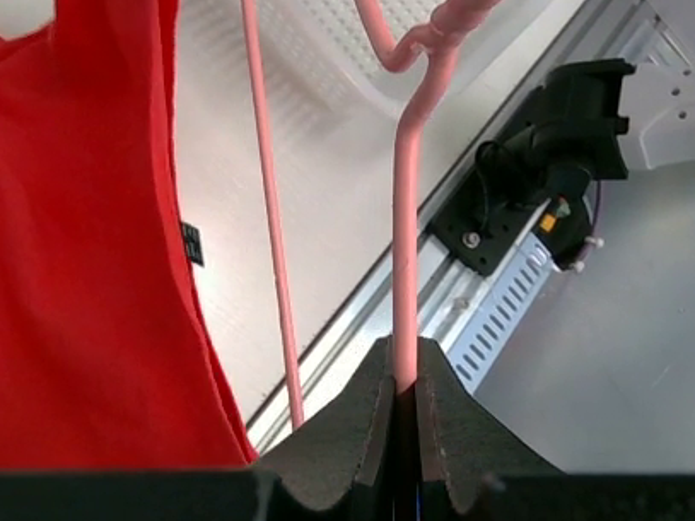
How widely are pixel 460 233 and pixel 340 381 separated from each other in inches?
6.40

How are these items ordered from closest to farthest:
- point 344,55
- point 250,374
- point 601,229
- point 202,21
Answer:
point 344,55, point 250,374, point 202,21, point 601,229

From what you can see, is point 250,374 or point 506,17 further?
point 506,17

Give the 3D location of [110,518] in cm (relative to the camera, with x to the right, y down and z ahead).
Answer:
(-1.2, 1.3, 3.4)

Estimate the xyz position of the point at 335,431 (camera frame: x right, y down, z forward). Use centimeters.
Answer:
(-0.1, 2.3, 9.2)

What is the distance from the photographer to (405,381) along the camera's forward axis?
11.8cm

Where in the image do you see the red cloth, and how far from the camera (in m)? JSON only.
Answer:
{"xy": [2, 195], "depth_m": 0.358}

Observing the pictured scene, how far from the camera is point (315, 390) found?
1.603 feet

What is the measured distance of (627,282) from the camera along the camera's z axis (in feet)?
2.074

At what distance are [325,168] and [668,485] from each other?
0.505 meters

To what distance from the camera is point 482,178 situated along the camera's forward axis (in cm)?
57.2

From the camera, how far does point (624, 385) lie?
605mm

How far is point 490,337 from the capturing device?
557 mm

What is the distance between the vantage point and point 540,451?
0.554 m

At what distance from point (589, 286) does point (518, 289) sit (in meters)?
0.084

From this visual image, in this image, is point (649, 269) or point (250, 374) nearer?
point (250, 374)

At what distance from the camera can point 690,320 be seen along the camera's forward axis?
0.657 meters

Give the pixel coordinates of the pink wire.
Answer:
[407, 195]

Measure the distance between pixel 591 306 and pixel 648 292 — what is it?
3.11 inches
